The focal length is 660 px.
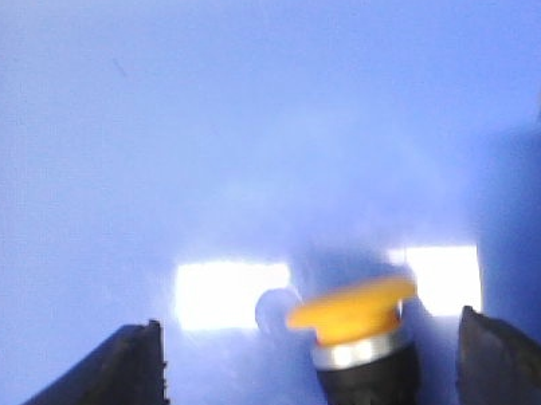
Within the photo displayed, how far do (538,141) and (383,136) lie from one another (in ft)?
0.162

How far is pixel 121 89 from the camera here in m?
0.231

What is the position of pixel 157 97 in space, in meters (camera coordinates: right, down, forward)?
(-0.038, -0.036, 0.229)

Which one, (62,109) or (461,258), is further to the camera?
(62,109)

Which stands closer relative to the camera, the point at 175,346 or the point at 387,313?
the point at 387,313

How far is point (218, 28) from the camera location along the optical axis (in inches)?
8.98

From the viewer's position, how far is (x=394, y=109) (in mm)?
217

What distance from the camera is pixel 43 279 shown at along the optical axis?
0.747 ft

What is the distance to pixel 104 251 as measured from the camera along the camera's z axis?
226mm

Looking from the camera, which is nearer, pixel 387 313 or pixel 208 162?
pixel 387 313

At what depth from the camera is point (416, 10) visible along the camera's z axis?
21.9 cm

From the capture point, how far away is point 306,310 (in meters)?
0.187

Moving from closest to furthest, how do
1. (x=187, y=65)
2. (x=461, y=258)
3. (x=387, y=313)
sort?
(x=387, y=313) → (x=461, y=258) → (x=187, y=65)

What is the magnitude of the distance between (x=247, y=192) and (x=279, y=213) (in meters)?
0.013

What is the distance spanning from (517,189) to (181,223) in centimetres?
11.1

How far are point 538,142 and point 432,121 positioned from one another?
0.112 ft

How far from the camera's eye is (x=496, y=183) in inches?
8.21

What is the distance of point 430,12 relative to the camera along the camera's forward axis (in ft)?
0.716

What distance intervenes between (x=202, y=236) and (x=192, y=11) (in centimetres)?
7.7

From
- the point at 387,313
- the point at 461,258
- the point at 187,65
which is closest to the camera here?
the point at 387,313

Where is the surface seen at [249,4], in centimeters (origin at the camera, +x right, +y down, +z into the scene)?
(-0.7, -6.8, 22.7)

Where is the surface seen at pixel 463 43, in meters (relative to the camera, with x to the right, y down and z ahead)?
(0.064, -0.052, 0.215)

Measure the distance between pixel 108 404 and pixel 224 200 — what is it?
0.434 feet
